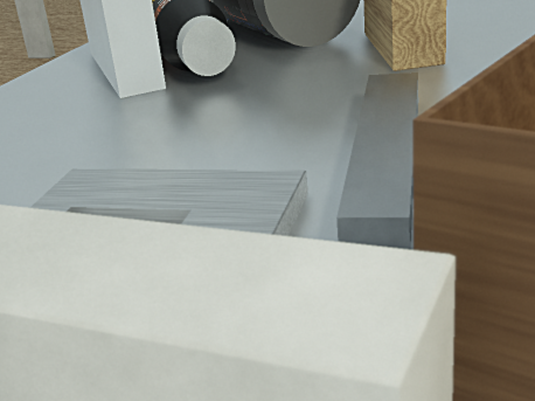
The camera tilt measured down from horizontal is 25 degrees.
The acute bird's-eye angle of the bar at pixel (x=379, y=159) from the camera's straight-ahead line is 13 degrees.
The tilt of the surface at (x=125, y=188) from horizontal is 0 degrees.
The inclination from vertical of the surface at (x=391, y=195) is 90 degrees.
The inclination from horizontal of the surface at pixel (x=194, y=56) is 90 degrees.
